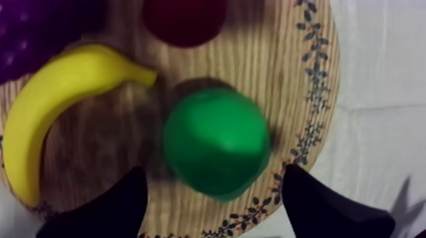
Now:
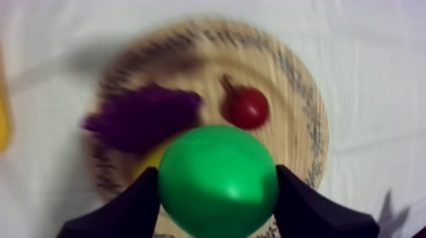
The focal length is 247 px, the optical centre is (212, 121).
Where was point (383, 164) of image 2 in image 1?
[408, 140]
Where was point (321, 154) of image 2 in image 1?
[323, 111]
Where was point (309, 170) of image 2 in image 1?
[301, 135]
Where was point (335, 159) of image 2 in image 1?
[345, 121]
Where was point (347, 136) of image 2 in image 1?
[367, 88]
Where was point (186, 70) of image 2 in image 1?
out of view
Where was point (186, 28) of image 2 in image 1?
out of view
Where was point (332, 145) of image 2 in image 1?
[343, 98]
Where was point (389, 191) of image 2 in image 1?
[408, 178]
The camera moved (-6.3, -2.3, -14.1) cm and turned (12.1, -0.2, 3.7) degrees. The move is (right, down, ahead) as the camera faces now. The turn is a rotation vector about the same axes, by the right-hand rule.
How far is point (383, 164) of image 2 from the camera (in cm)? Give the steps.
Same point in image 1: (408, 140)
Lens distortion: too large to triangulate
Estimated depth ~ 37.3 cm
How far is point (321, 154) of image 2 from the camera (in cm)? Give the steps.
Same point in image 1: (323, 111)
Lens distortion: too large to triangulate
Estimated depth ~ 33.0 cm
